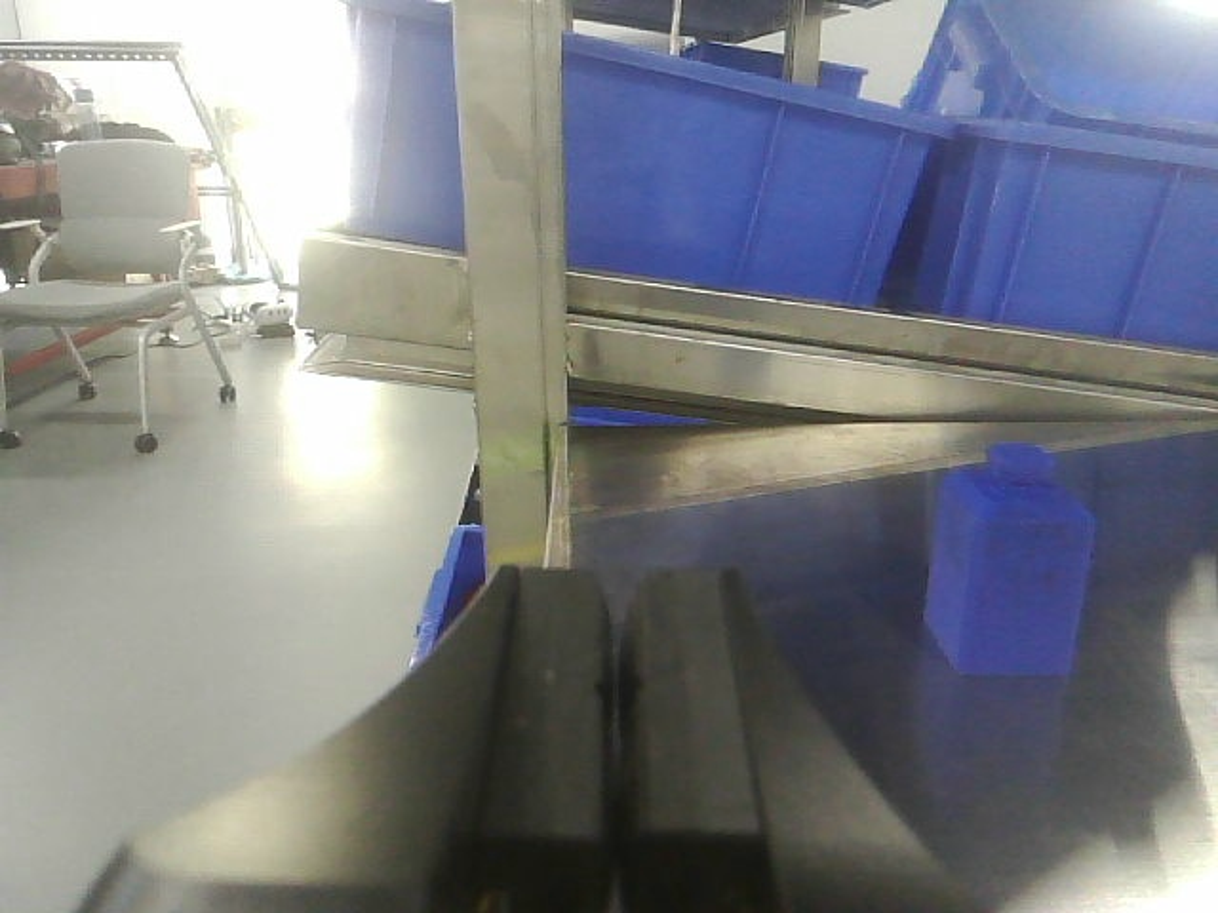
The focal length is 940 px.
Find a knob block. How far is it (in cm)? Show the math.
Position in the image: (1009, 560)
Edges: (1000, 675), (1021, 444)
Size in pixels = √((1021 - 1000)² + (675 - 444)²) = 232 px
Physical size ≈ 9.1 cm
Distance = focal length × physical size / size in pixels = 940 × 9.1 / 232 = 36.9 cm
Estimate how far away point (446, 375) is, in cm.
68.8
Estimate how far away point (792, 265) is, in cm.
75.8
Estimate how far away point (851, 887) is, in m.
0.061
